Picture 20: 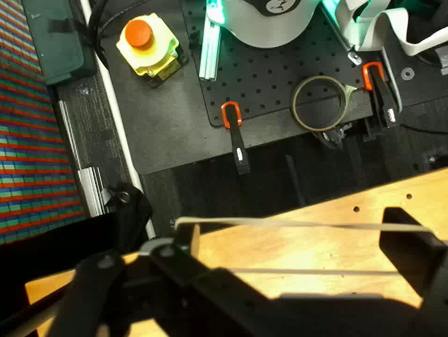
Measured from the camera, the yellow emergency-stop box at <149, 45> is 48.9 centimetres away.
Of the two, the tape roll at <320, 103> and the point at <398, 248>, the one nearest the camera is the point at <398, 248>.
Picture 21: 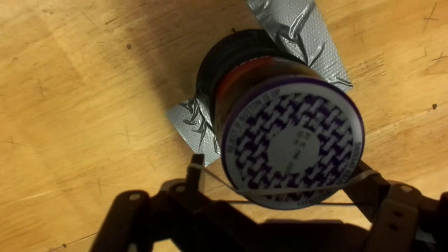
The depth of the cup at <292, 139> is 11.8 centimetres.
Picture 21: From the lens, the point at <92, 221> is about 28.0 centimetres away.
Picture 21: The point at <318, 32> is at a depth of 21.8 centimetres.
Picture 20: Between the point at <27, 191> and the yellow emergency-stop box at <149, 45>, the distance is 78.9 centimetres.
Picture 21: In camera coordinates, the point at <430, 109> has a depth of 24.4 centimetres.
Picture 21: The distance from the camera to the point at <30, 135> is 24.7 centimetres.
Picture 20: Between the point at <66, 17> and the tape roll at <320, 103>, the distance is 120.4 centimetres.
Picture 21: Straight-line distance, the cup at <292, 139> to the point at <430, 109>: 20.7 centimetres.
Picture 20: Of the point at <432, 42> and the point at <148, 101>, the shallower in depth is the point at <432, 42>.
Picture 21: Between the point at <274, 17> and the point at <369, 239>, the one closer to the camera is the point at <369, 239>.
